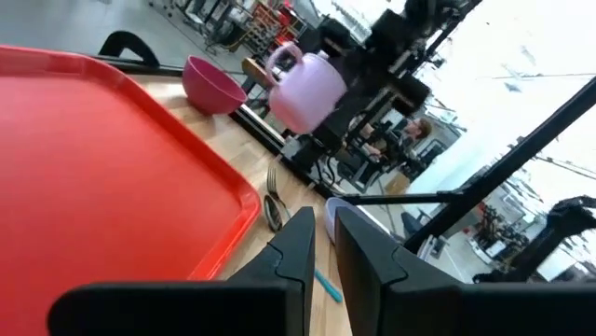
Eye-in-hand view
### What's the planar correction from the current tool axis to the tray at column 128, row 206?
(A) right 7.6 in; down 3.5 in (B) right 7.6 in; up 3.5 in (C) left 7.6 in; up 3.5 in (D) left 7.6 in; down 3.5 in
(D)

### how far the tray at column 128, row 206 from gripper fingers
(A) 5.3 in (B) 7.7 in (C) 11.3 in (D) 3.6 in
(C)

